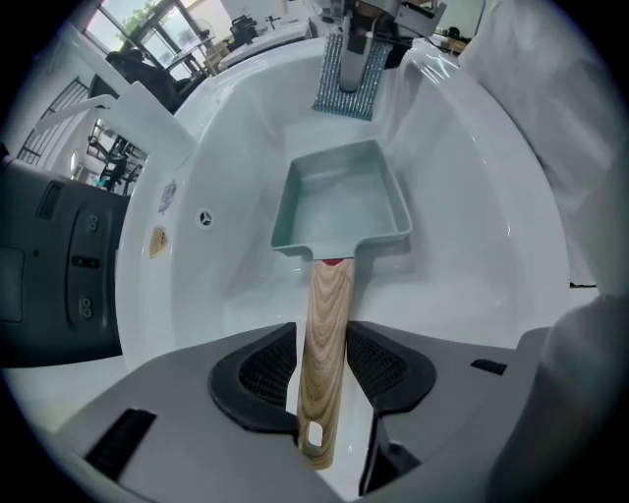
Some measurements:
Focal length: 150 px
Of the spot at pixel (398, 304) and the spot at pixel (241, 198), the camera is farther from the spot at pixel (241, 198).
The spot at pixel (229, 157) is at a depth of 17.7 cm.
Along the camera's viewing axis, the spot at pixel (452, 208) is 15.5 cm out.
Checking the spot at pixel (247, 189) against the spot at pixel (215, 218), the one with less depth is the spot at pixel (215, 218).
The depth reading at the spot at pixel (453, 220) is 15.5 cm.
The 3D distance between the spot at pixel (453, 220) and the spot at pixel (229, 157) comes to 32.4 cm.
